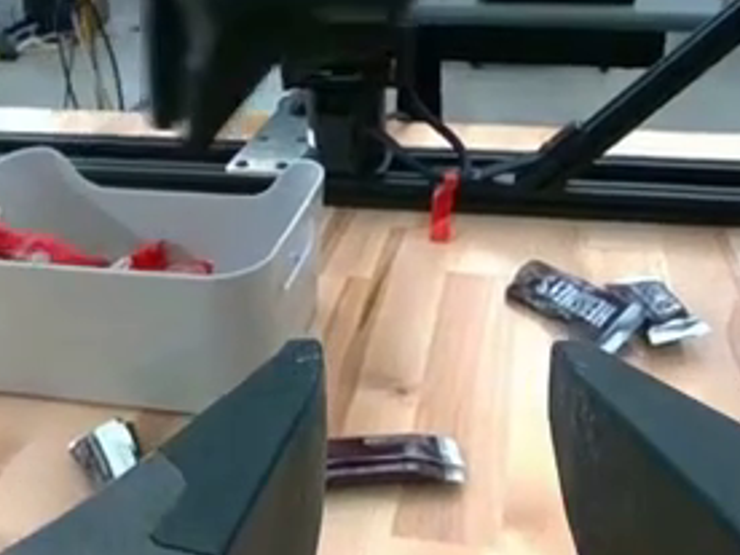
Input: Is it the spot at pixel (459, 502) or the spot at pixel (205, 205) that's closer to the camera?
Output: The spot at pixel (459, 502).
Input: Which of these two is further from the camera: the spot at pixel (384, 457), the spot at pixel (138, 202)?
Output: The spot at pixel (138, 202).
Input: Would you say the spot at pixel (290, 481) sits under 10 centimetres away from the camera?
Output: Yep.
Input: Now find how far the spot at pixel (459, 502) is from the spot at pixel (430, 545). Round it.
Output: About 3 centimetres.
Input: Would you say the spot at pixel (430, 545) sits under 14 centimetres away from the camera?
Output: Nope.
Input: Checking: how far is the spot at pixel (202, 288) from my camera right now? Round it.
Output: About 37 centimetres.
